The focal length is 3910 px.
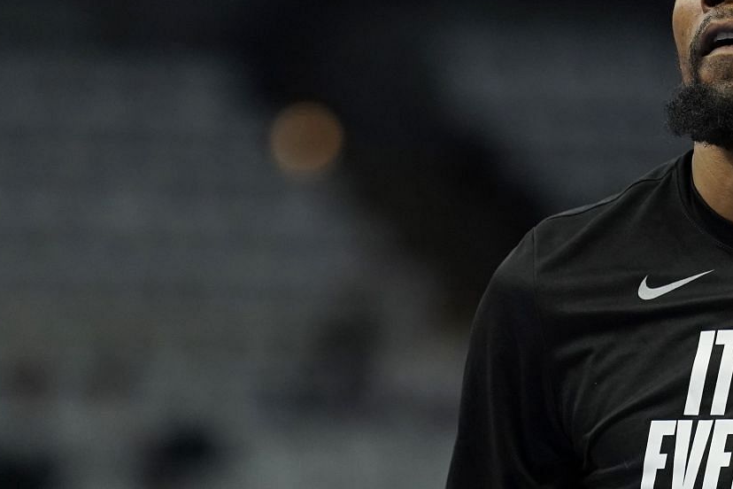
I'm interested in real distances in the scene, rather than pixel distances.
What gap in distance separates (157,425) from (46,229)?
334cm

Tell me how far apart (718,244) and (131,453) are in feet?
47.9

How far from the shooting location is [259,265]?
2165 centimetres

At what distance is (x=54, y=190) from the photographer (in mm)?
21942

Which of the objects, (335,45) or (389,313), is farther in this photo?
(335,45)

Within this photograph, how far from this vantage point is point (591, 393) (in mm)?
3161

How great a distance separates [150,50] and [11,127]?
2315mm

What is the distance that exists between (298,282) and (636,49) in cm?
456

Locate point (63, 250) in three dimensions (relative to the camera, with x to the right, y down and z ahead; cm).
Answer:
(-165, 3, 2125)

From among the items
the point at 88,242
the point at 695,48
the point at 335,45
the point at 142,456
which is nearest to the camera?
the point at 695,48

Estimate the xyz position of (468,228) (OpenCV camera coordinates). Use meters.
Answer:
(0.57, -0.09, 21.98)

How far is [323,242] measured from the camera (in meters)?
22.0

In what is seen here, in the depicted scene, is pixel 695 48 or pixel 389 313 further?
pixel 389 313

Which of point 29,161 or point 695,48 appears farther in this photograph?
point 29,161

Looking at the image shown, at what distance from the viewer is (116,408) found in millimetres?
18549

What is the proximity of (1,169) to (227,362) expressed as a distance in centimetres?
248

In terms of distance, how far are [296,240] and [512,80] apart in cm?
312

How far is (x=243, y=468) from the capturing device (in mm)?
17994

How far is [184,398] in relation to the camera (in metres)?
19.2

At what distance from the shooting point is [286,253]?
860 inches

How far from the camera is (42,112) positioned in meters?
23.0

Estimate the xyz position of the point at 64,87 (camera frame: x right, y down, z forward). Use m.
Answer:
(-1.81, -0.94, 23.45)

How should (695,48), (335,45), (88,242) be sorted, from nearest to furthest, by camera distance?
(695,48) → (88,242) → (335,45)
